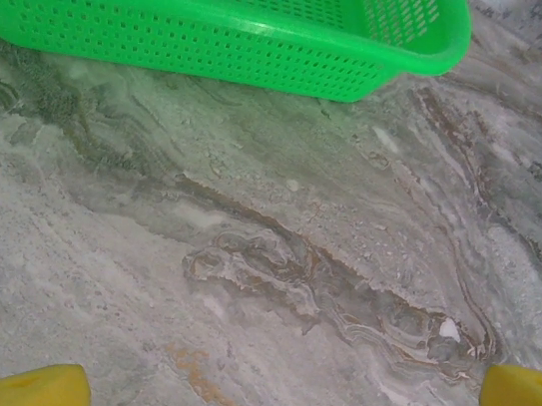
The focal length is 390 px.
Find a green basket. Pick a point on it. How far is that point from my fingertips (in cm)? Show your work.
Where the fingertips would meet: at (283, 387), depth ≈ 9.3 cm
Green basket: at (336, 50), depth ≈ 24.5 cm
Ahead = object depth - fingertip depth = 24.5 - 9.3 = 15.2 cm
Right of the fingertips ≈ 3.5 cm
Down from the fingertips ≈ -15.4 cm
Straight-line distance = sqrt(ahead^2 + right^2 + down^2) = sqrt(15.2^2 + 3.5^2 + (-15.4)^2) = 21.9 cm
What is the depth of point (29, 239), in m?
0.236
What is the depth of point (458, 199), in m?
0.377
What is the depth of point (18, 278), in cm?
22.8
